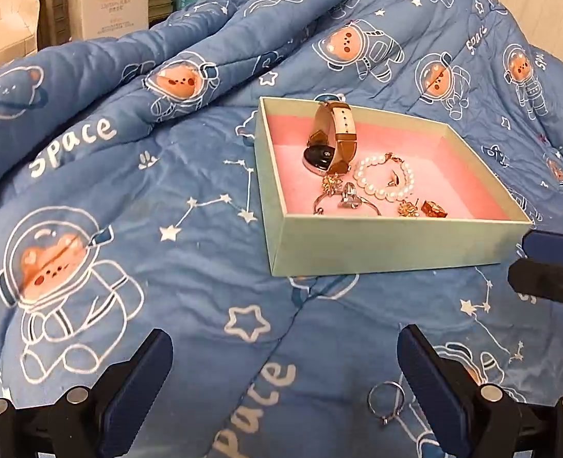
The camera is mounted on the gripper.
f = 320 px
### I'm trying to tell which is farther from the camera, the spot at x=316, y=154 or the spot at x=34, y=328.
spot at x=316, y=154

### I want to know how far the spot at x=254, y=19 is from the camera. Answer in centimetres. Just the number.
28.7

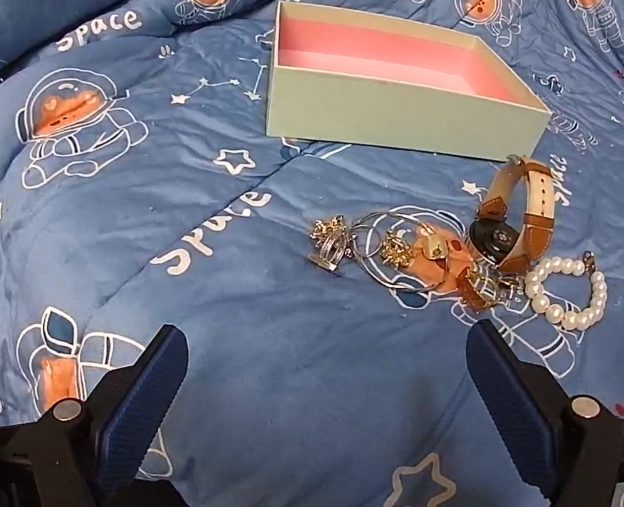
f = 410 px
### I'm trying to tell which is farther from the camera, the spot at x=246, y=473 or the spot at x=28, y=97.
spot at x=28, y=97

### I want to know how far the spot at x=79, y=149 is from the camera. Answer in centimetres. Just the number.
19.6

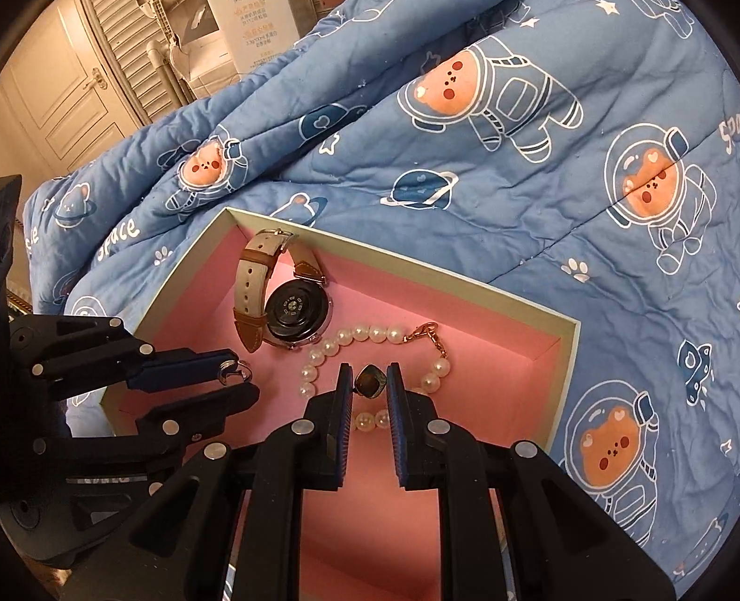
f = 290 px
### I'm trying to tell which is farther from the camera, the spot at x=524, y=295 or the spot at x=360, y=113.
spot at x=360, y=113

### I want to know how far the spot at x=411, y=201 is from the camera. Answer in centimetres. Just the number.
19.4

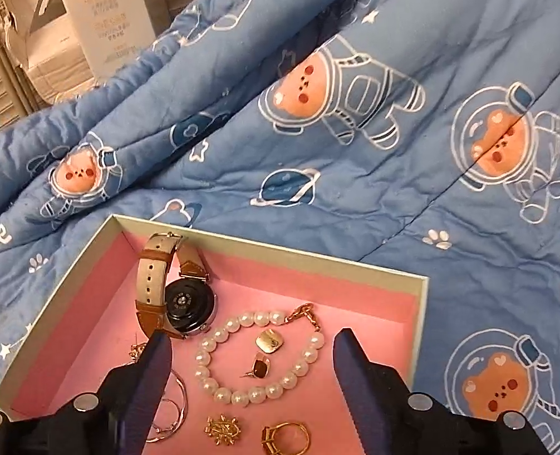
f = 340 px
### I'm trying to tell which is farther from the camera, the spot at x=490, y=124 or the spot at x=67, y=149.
spot at x=67, y=149

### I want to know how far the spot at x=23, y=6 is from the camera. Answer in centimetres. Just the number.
74.4

